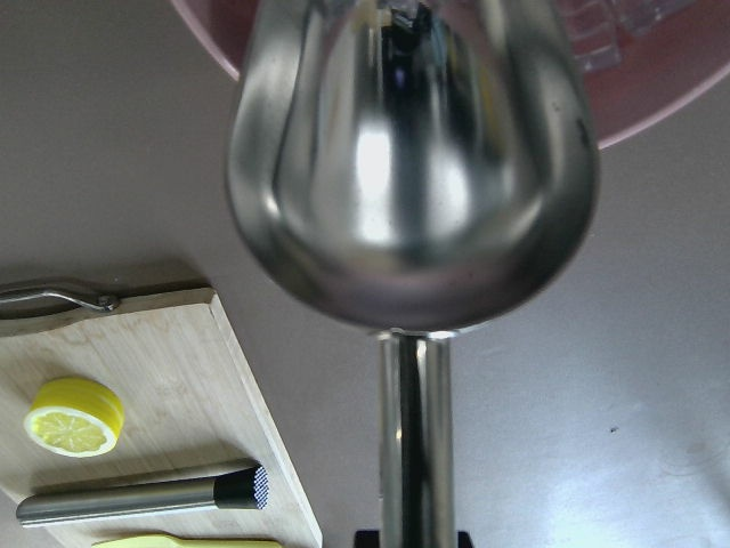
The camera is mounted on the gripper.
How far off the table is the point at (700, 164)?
Approximately 0.0 cm
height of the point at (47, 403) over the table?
Approximately 3.7 cm
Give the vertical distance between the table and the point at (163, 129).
Approximately 0.0 cm
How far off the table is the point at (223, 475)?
Approximately 2.5 cm
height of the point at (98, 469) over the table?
Approximately 2.0 cm
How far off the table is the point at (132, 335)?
Approximately 1.8 cm
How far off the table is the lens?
Approximately 25.9 cm
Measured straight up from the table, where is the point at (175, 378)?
Approximately 1.9 cm
